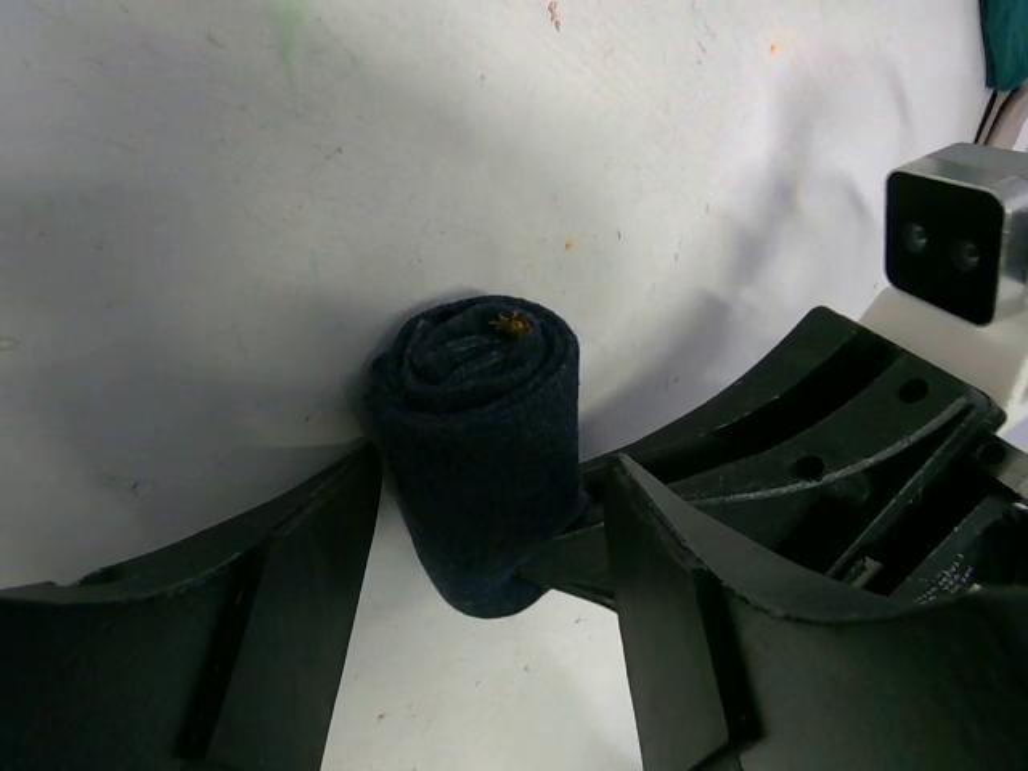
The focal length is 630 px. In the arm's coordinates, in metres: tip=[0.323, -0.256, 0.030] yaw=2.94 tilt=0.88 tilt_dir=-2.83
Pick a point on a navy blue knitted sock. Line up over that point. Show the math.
Navy blue knitted sock: at (473, 394)
Going straight down, the gripper lands at: (427, 429)
Error right in the picture ≈ -0.004 m
Error up in the picture ≈ 0.021 m
Picture right, in the arm's axes = (cos(yaw), sin(yaw)) = (cos(2.94), sin(2.94)) = (-0.980, 0.200)
Picture up, in the arm's axes = (-sin(yaw), cos(yaw)) = (-0.200, -0.980)
Move = error right × picture right + error up × picture up = -0.004 × (-0.980, 0.200) + 0.021 × (-0.200, -0.980) = (0.000, -0.021) m
Goal = tip + move = (0.323, -0.256) + (0.000, -0.021) = (0.323, -0.277) m
Length of the move = √(0.000² + (-0.021)²) = 0.021 m
Lined up before moving (within 0.02 m)? 0.021 ≥ 0.02, so no
